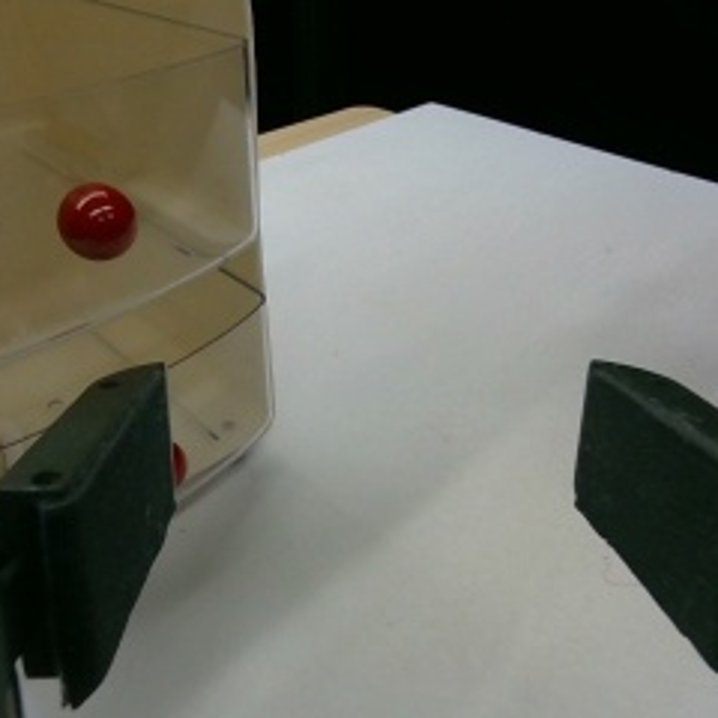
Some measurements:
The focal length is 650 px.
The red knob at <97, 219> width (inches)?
0.6
